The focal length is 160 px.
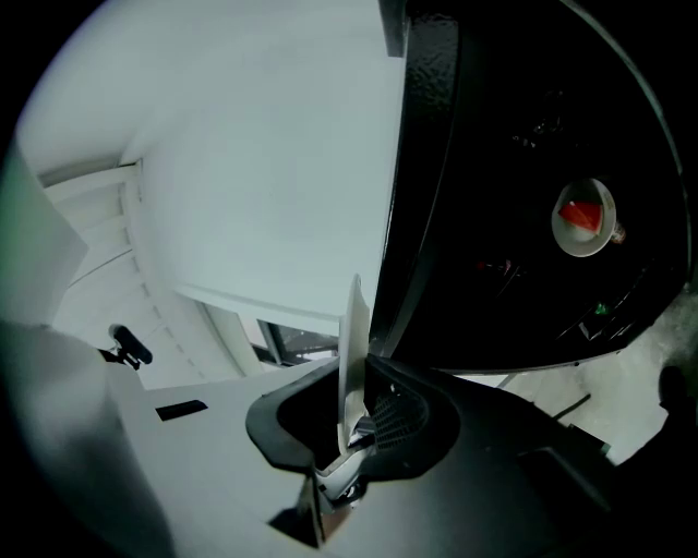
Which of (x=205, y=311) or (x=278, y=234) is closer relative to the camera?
(x=278, y=234)

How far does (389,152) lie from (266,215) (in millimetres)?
448

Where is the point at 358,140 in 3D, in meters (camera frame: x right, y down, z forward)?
(0.002, -0.377, 0.368)

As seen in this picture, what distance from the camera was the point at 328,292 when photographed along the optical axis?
0.63m

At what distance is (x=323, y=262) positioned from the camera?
573mm

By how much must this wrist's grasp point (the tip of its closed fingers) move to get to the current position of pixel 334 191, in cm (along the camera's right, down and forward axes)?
(-6.2, -31.5, 34.7)

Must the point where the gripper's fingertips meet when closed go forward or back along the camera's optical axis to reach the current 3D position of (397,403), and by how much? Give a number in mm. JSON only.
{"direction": "back", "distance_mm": 31}

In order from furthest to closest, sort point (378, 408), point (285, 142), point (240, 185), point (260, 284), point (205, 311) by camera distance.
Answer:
point (205, 311) > point (260, 284) > point (240, 185) > point (285, 142) > point (378, 408)

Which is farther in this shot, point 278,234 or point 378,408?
point 278,234

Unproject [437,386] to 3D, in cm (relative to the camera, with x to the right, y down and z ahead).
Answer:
(3.9, 5.1, 6.7)

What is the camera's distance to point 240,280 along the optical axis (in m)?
0.69

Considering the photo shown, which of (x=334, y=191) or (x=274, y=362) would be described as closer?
(x=334, y=191)

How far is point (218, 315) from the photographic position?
119.3cm

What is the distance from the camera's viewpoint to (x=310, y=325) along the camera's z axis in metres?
0.72

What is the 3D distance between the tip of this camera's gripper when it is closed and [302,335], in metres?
1.30

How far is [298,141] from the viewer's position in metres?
0.38

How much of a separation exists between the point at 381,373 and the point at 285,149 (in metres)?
0.59

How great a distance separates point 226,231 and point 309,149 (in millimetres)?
483

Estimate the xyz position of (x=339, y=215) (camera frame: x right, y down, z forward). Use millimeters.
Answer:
(-54, -198, 487)

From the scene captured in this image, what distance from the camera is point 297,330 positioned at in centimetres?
125.5

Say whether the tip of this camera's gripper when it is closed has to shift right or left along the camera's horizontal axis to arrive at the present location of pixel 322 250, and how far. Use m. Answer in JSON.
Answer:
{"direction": "left", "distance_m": 0.113}

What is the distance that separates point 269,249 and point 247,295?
326 mm

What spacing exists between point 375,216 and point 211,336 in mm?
1901

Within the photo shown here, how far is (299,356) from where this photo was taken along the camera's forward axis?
1.43 metres

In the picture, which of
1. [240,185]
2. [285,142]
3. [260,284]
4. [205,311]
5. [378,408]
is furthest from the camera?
[205,311]

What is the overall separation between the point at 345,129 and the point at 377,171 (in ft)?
0.49

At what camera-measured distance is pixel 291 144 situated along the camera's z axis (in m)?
0.39
